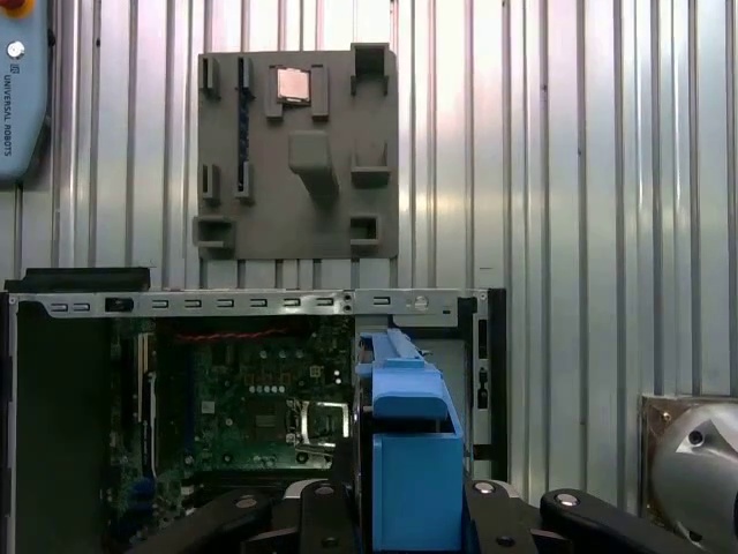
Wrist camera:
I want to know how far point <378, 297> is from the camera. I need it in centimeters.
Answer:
30.6 cm.
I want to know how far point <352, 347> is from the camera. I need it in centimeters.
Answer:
45.9 cm.
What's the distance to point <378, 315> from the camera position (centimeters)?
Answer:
31.5 cm.
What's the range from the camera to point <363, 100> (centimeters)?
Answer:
47.6 cm.
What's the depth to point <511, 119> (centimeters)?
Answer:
48.5 cm.
